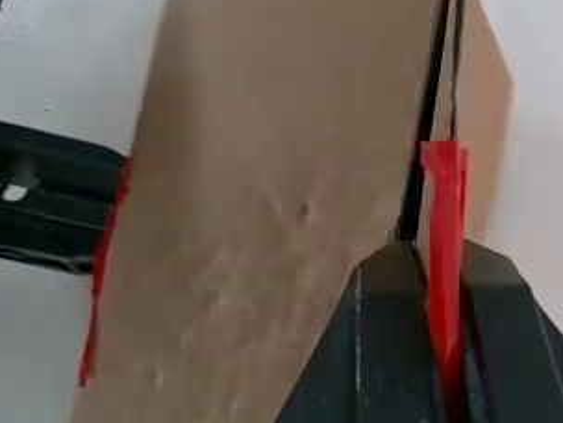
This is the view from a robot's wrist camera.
From the viewpoint of this photo, the spot at (495, 292) is 0.069 m away.
In camera coordinates, the spot at (347, 214) has a depth of 0.118 m.
The spot at (56, 179) sits deeper in the scene than the spot at (213, 75), by 0.035 m.
From the look of it, the spot at (208, 371) is 0.125 m from the camera.
Looking through the camera, the spot at (62, 245) is about 0.174 m away.
The spot at (352, 295) sits 0.073 m from the camera.
